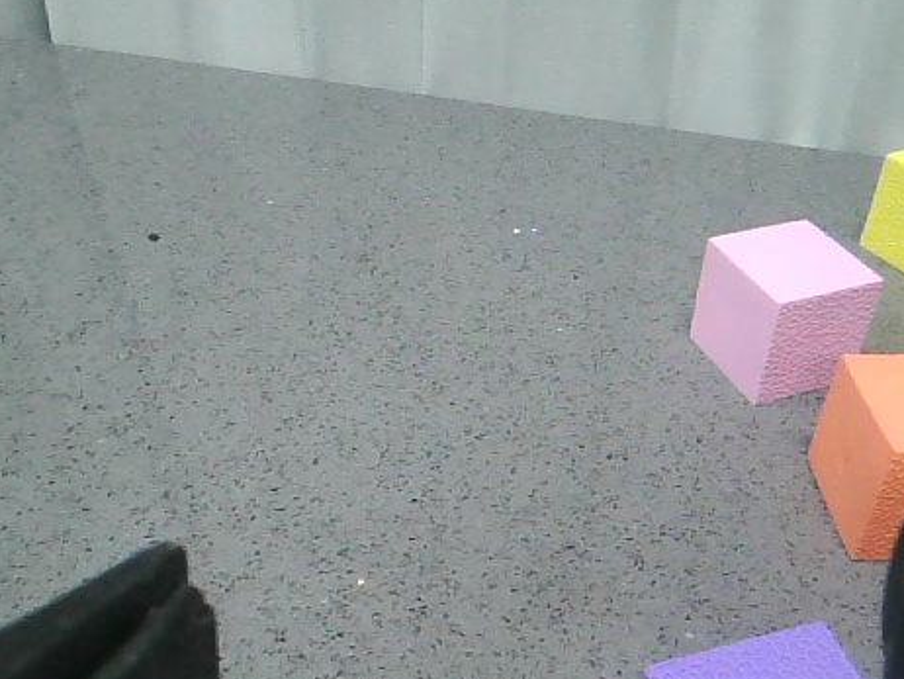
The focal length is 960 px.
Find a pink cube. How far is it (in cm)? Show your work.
Pixel: (785, 296)
Opposite edges: (719, 365), (835, 241)
Span in the image = √((835 − 719)² + (365 − 241)²) = 170 px
Actual span ≈ 8.2 cm
Depth = focal length × actual span ÷ span in the image = 960 × 8.2 ÷ 170 = 46.3 cm
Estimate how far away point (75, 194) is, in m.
0.569
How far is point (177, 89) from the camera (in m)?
0.696
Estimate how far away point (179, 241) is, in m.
0.537
